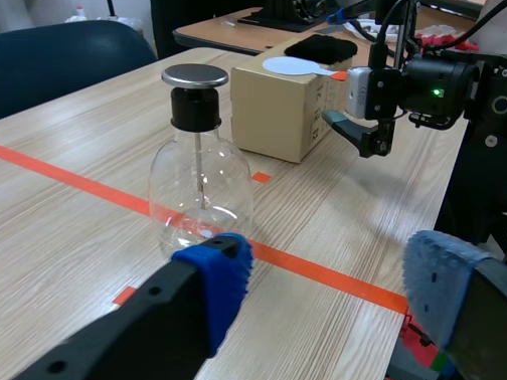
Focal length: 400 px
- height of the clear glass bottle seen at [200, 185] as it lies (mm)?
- Its top is 154 millimetres up.
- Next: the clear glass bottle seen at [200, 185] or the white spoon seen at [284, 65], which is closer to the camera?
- Pretty sure it's the clear glass bottle.
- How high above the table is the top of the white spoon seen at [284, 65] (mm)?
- Its top is 104 millimetres up.
